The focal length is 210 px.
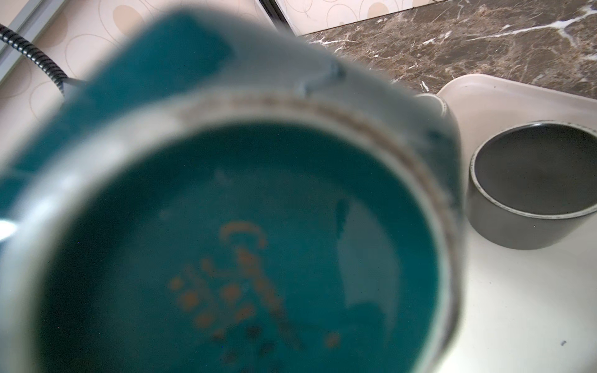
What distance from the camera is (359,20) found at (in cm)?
56.4

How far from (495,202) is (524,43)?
288 millimetres

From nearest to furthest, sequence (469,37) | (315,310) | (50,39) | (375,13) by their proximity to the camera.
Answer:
(315,310) → (469,37) → (50,39) → (375,13)

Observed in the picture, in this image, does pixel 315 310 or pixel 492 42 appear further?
pixel 492 42

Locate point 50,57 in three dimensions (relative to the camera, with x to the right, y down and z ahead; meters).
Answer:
(-0.489, -0.235, 0.411)

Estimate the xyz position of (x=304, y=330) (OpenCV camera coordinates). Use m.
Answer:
(0.002, 0.045, 0.069)

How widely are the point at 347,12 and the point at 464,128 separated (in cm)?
47.0

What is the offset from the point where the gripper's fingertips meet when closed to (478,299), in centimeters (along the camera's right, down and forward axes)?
(18.8, 6.1, 12.2)

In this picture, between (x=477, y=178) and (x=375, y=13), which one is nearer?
(x=477, y=178)

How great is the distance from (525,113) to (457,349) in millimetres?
270

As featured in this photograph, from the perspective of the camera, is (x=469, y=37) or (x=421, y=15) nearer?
(x=469, y=37)

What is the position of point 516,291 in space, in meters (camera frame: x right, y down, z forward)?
(0.213, 0.098, 0.203)

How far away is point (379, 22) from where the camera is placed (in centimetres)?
48.7

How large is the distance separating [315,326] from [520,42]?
0.45m

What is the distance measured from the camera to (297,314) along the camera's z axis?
3.04 inches

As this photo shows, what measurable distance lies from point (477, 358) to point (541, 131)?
201 mm

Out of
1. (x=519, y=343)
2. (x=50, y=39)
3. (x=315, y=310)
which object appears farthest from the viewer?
(x=50, y=39)

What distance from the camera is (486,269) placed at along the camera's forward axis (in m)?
0.22

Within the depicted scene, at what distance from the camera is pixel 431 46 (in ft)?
1.24

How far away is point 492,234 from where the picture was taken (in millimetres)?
210

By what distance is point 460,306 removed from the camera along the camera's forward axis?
0.22 m

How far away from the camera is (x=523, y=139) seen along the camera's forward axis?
0.557 feet

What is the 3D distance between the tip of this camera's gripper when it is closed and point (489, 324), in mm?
233

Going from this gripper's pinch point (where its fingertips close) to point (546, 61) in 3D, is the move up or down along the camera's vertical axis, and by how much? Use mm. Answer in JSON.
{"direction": "up", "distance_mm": 201}

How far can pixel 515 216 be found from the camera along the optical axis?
0.16m

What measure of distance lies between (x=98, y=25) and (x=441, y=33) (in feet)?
2.26

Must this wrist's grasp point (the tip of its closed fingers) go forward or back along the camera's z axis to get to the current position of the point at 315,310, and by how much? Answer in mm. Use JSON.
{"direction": "back", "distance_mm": 29}
